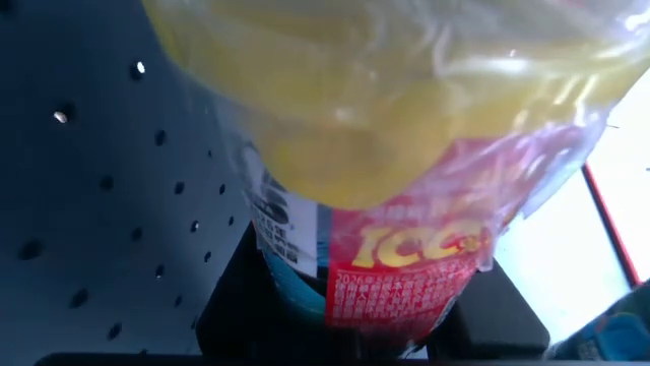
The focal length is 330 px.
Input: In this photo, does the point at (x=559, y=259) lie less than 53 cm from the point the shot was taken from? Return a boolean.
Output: True
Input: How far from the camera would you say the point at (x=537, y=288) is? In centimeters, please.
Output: Its depth is about 27.1 cm.
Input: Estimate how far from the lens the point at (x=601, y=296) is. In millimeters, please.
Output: It's about 269 mm away.
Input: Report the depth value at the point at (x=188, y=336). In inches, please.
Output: The camera is 6.6 in from the point at (x=188, y=336).
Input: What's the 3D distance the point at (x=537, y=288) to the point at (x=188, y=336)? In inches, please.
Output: About 10.5 in.
